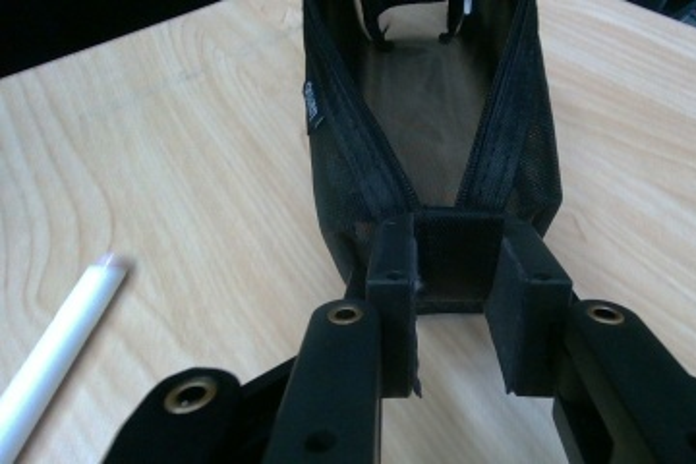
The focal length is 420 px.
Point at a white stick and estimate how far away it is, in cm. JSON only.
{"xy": [53, 356], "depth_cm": 14.4}
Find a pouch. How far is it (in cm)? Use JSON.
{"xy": [435, 126], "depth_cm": 22.1}
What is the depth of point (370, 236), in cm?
10.2
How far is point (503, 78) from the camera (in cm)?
11.5
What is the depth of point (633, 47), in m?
0.262
